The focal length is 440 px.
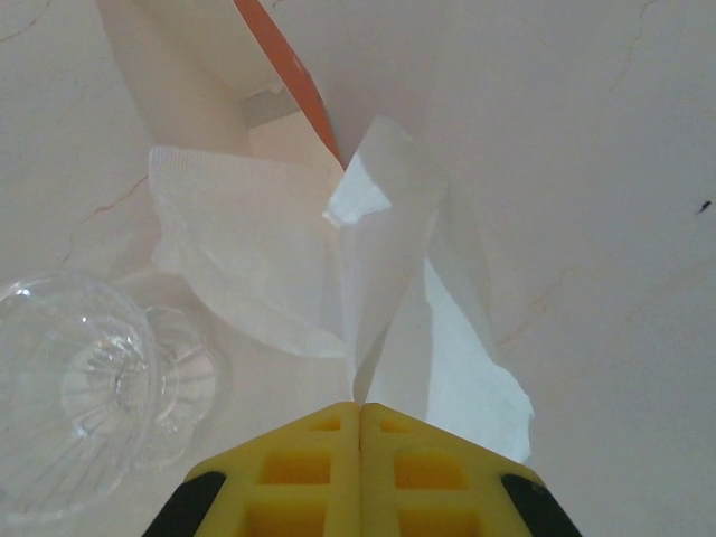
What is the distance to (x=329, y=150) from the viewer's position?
0.28 metres

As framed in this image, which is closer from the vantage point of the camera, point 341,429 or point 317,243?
point 341,429

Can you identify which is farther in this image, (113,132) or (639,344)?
(113,132)

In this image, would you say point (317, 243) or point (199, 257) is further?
point (317, 243)

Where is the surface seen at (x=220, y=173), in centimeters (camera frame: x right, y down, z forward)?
(-6.5, -4.5, 21.1)

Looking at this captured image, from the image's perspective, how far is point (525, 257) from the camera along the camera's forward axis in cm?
25.9

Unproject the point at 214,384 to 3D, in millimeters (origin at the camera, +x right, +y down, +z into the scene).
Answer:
(-84, 69, 261)

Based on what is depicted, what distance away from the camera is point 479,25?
296 mm

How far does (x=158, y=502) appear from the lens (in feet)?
0.82

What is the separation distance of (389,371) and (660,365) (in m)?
0.15

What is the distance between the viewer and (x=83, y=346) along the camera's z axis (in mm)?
273

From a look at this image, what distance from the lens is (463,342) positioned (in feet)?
0.83

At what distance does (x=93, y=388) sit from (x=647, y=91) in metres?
0.39

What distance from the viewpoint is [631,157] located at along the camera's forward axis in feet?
0.87

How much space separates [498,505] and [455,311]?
20.4 centimetres

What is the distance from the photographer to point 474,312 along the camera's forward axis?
255 mm

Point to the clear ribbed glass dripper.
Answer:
(91, 392)

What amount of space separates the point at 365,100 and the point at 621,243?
18.2 centimetres

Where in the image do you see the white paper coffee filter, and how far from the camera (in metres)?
(386, 224), 0.270 metres
